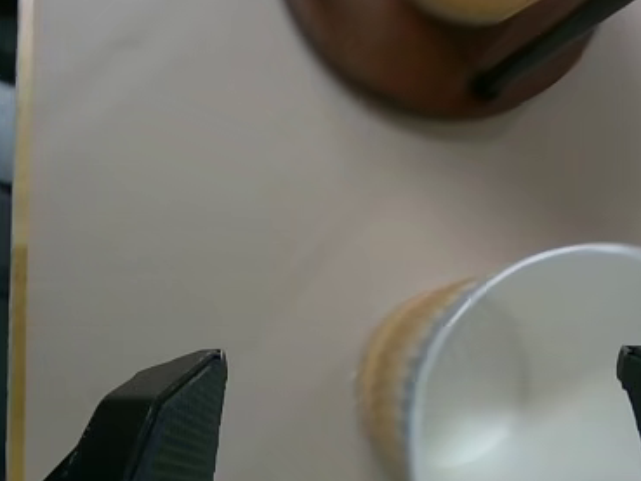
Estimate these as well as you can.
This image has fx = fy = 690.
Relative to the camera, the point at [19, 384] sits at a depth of 8 inches.
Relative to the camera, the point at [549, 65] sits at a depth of 9 inches.
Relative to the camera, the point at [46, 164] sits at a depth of 8 inches.
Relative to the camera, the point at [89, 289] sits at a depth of 8 inches.
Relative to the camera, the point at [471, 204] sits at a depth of 9 inches.
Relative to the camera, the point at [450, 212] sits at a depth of 9 inches.
